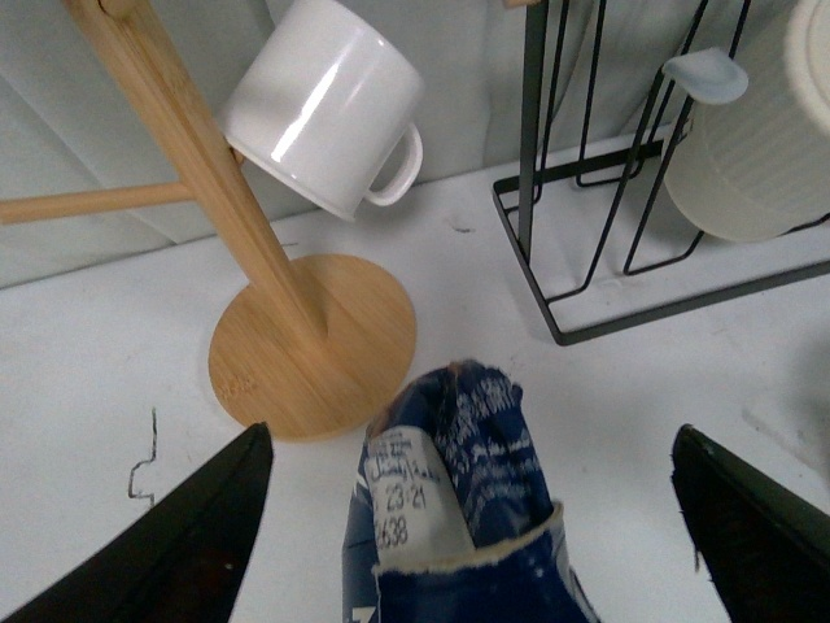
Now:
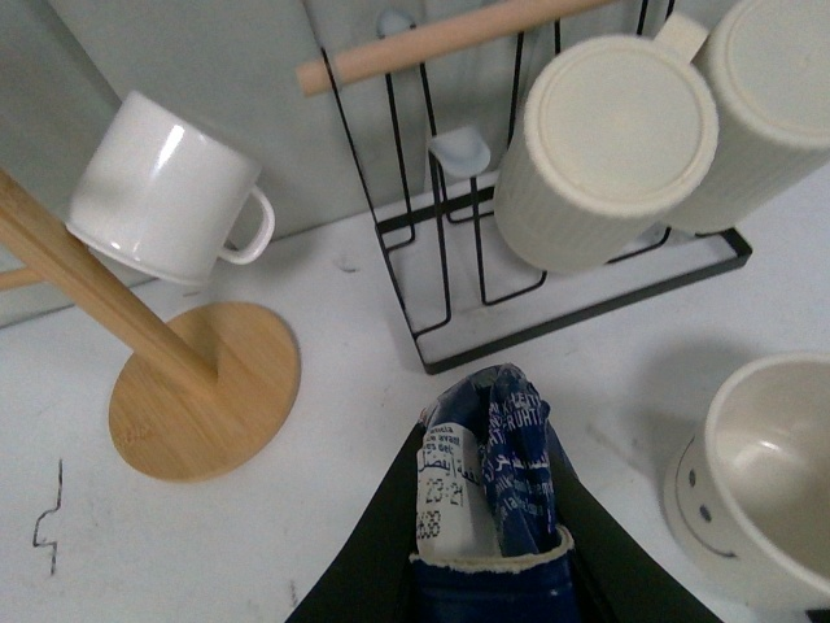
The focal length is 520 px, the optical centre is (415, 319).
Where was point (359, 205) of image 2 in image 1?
[473, 163]
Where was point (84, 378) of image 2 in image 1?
[176, 325]
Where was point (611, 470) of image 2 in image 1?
[775, 462]
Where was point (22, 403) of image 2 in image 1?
[111, 346]
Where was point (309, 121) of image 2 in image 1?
[457, 56]
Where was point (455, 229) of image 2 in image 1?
[584, 193]
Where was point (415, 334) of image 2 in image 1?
[546, 300]
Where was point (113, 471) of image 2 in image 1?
[211, 425]
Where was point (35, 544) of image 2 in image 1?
[131, 495]
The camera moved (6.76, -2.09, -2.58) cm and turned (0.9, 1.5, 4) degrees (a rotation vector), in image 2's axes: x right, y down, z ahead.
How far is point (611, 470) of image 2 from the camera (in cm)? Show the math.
Same point in image 1: (775, 462)
Lens distortion: small
Without the rotation = (775, 462) rotated by (-0.9, -1.5, -4) degrees = (766, 443)
Disparity in x = 766 - 611 = 155 px
Pixels from centre = 766 - 415 = 351 px
Depth = (focal length * move right - pixels from centre * move ahead) / disparity = (520 * 6.76 - 351 * (-2.58)) / 155 = (3515.2 - (-905.58)) / 155 = 4420.78 / 155 = 28.5 cm
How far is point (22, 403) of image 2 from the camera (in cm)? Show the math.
Same point in image 1: (111, 346)
Lens distortion: small
Without the rotation = (111, 346) rotated by (-0.9, -1.5, -4) degrees = (95, 377)
Disparity in x = 95 - 22 = 73 px
Pixels from centre = 95 - 415 = -320 px
Depth = (focal length * move right - pixels from centre * move ahead) / disparity = (520 * 6.76 - (-320) * (-2.58)) / 73 = (3515.2 - 825.6) / 73 = 2689.6 / 73 = 36.8 cm
